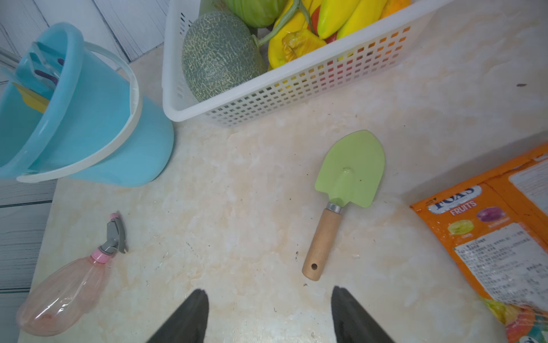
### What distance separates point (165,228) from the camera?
Around 13.8 inches.

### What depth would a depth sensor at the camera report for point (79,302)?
Its depth is about 13.6 inches.

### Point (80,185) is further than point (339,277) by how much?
I'd say 10.6 inches.

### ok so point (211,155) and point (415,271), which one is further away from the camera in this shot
Point (211,155).

